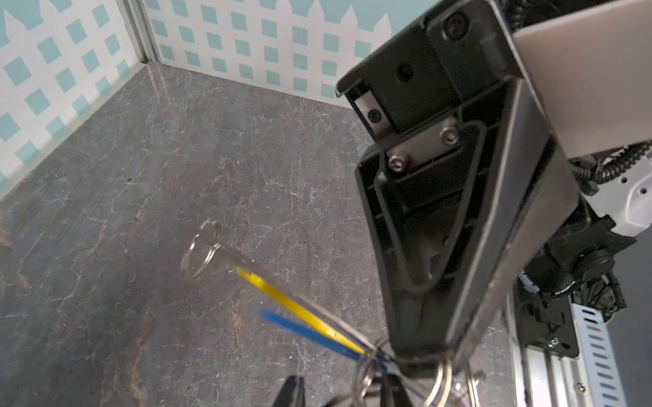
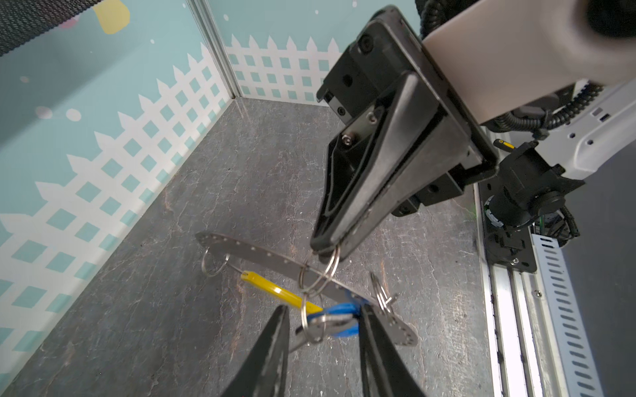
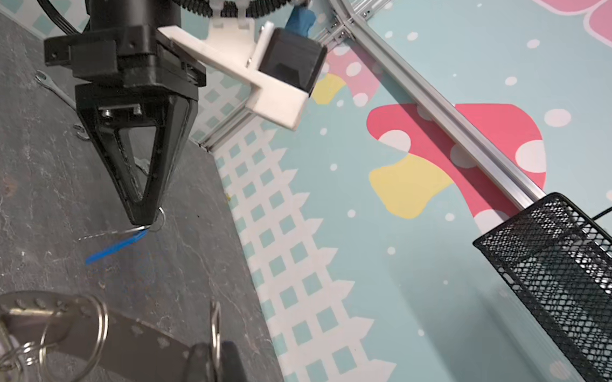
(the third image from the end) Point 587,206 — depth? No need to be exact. ~341 mm
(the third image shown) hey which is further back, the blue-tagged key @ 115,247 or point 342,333 point 342,333
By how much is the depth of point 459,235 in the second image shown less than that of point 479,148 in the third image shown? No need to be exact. 184 mm
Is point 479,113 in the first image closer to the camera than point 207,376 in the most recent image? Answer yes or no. no
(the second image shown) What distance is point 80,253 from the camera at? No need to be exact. ~450 mm
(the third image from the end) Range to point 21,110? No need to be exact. ~534 mm
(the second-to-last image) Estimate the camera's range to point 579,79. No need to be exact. ~77 mm
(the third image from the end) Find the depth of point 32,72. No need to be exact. ~537 mm
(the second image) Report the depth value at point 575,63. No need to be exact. ~75 mm
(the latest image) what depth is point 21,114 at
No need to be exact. ~376 mm
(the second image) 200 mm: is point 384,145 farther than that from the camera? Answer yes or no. no
